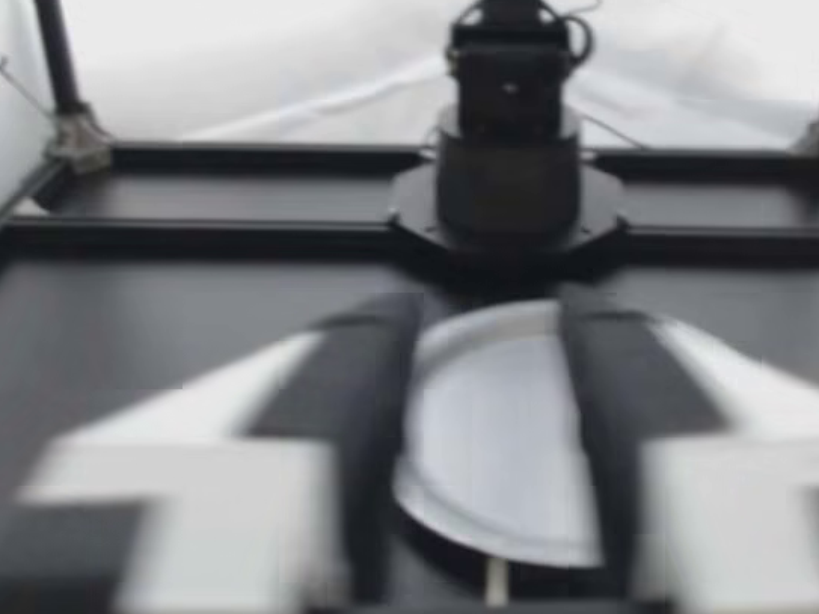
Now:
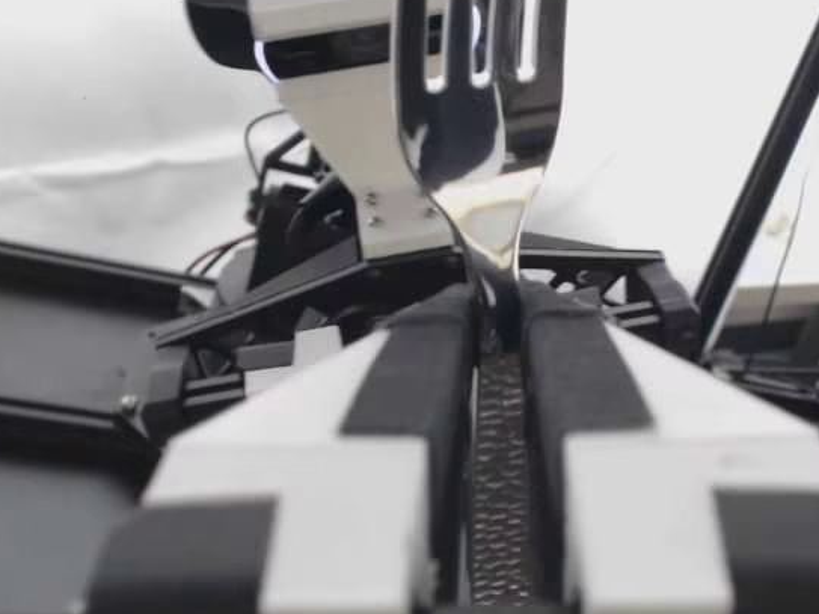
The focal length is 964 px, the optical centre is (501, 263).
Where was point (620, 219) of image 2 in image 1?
[756, 58]
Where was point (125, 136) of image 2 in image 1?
[368, 68]
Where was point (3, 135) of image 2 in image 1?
[289, 80]
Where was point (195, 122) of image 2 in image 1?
[415, 49]
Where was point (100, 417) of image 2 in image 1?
[376, 227]
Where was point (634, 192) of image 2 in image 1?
[763, 33]
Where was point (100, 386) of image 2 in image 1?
[374, 217]
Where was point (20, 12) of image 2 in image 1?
out of view
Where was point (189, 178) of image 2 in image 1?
[418, 93]
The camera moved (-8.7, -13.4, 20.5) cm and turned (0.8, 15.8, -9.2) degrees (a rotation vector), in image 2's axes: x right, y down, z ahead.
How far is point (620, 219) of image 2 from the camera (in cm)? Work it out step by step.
In image 1: (756, 58)
Lens distortion: small
Without the rotation = (756, 58) rotated by (-0.8, -15.8, 9.2) degrees = (512, 100)
Shift in y = 100 - 219 = -119 px
Pixels from centre = 100 - 263 = -163 px
Depth = (focal length * move down - pixels from centre * move ahead) / shift = (964 * (-13.4) - (-163) * 20.5) / (-119) = (-12917.6 - (-3341.5)) / (-119) = -9576.1 / (-119) = 80.5 cm
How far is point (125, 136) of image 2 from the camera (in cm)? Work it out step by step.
In image 1: (368, 68)
Lens distortion: small
Without the rotation = (368, 68) rotated by (-0.8, -15.8, 9.2) degrees = (117, 25)
Shift in y = 25 - 136 = -111 px
Pixels from centre = 25 - 263 = -238 px
Depth = (focal length * move down - pixels from centre * move ahead) / shift = (964 * (-13.4) - (-238) * 20.5) / (-111) = (-12917.6 - (-4879)) / (-111) = -8038.6 / (-111) = 72.4 cm
